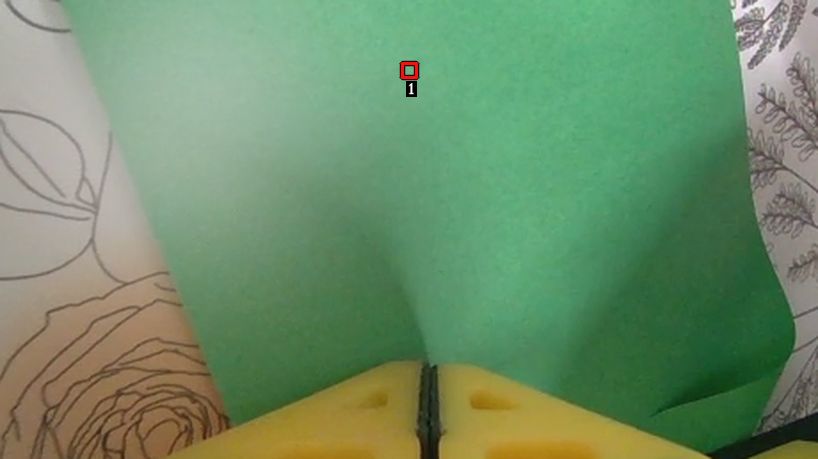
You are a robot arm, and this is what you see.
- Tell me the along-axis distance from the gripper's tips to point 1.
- Approx. 1.2 centimeters.
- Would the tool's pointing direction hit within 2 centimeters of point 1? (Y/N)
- N.
